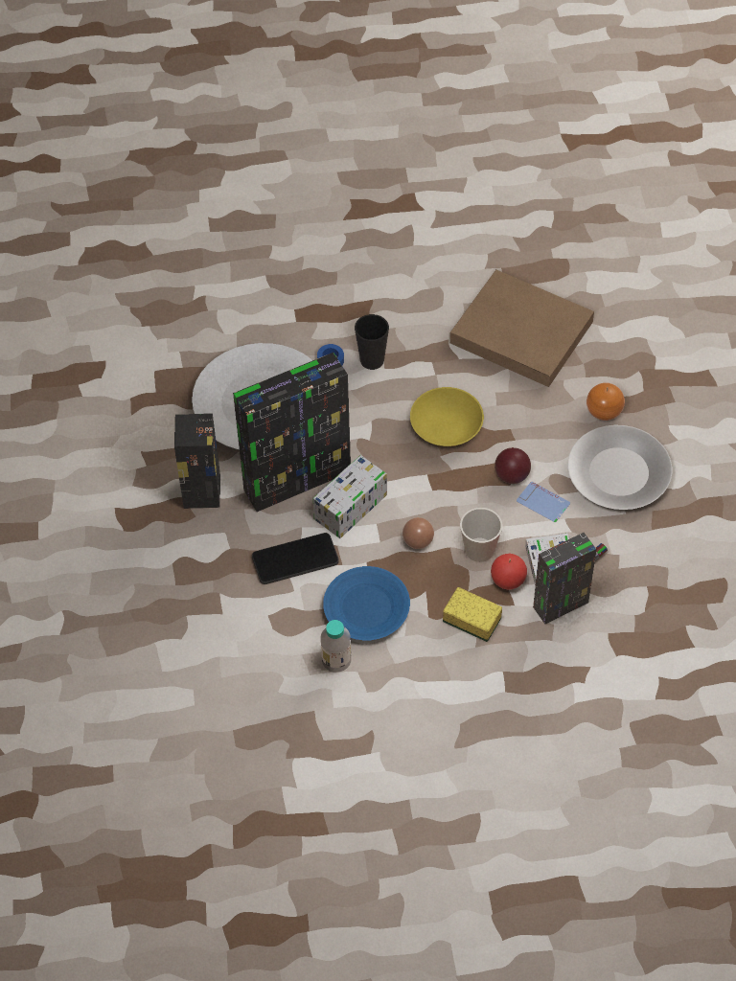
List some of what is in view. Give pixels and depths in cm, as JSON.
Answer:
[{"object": "cup", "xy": [372, 340], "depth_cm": 372.7}, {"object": "ball", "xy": [513, 466], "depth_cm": 360.5}]

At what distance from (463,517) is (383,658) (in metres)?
0.291

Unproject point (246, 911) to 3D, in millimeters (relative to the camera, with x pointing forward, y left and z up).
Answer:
(3181, 195, -677)

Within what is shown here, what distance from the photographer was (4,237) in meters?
4.022

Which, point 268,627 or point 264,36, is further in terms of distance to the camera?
point 264,36

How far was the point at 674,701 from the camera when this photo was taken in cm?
339.1

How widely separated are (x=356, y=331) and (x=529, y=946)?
3.996 ft

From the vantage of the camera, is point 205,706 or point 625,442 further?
point 625,442

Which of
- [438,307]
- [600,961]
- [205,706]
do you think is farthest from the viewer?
[438,307]

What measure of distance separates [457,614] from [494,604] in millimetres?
68

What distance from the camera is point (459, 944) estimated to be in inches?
123.84

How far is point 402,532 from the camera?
3.557 meters

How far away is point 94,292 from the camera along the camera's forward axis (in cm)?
393.4

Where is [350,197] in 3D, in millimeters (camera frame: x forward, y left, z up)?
(4073, 37, 603)

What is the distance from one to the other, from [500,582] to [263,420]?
1.671 feet

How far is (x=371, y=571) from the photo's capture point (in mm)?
3531

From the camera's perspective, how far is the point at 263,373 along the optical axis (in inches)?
149.89

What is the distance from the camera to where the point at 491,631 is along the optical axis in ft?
11.336
